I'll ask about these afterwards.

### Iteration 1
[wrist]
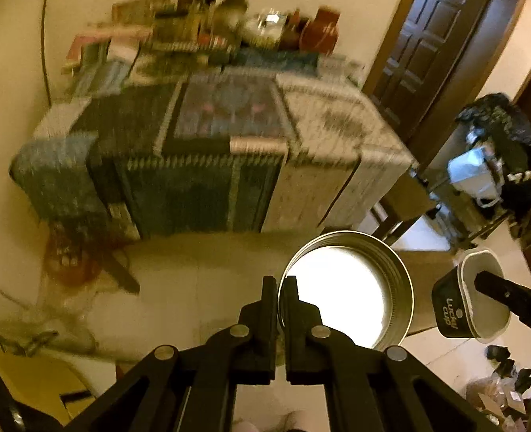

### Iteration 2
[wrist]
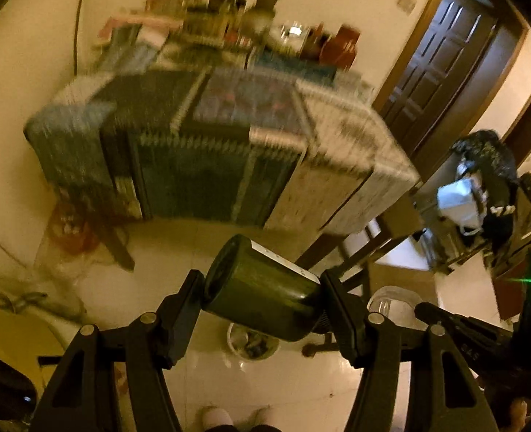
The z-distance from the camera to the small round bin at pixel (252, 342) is 666 millimetres.
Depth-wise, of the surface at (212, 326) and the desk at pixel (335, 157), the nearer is the desk at pixel (335, 157).
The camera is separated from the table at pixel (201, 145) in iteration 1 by 321 millimetres.
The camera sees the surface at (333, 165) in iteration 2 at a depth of 329 millimetres.
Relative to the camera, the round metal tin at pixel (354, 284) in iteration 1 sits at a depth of 159 millimetres.
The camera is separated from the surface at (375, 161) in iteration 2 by 347 millimetres.
